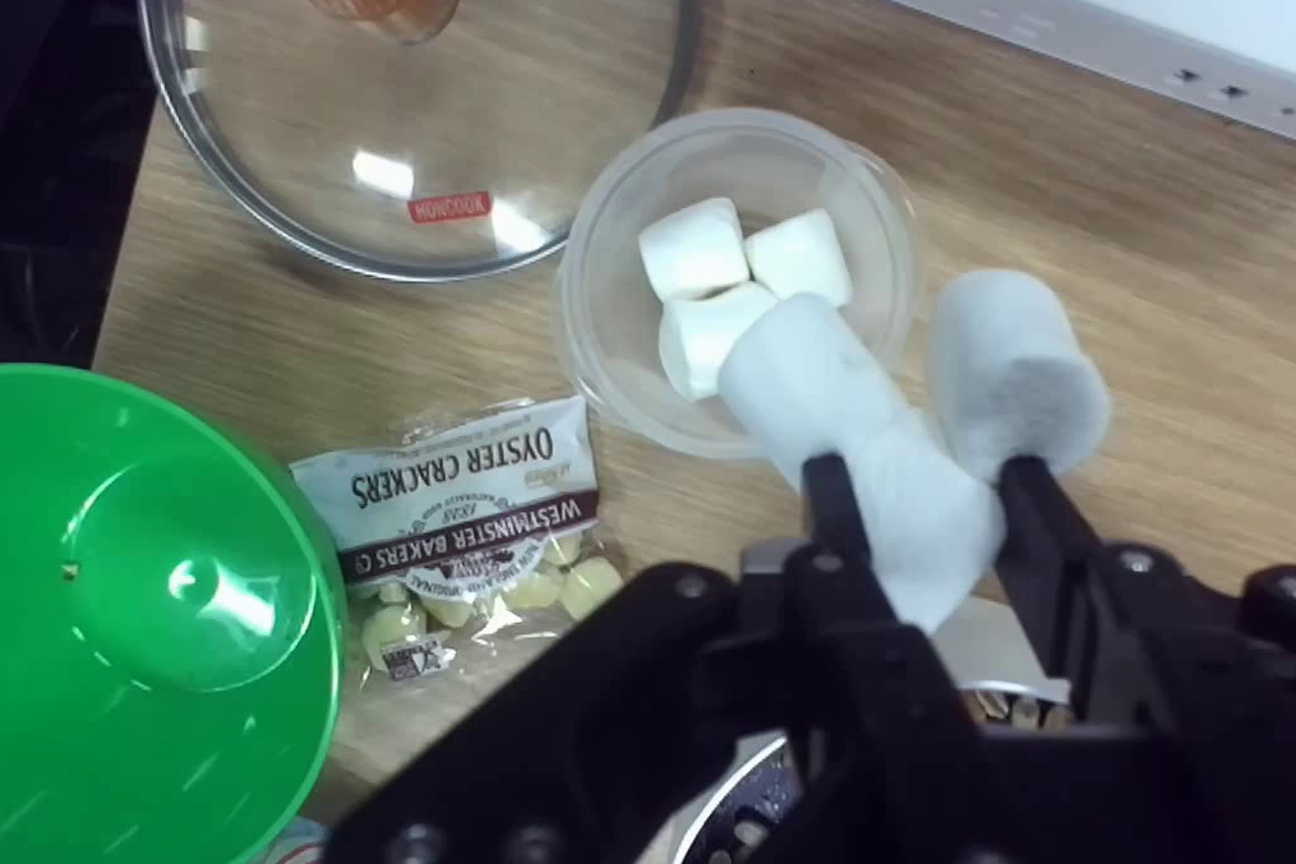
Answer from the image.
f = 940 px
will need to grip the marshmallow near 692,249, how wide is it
2.7 cm
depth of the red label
28.3 cm
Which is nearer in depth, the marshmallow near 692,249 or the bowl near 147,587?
the marshmallow
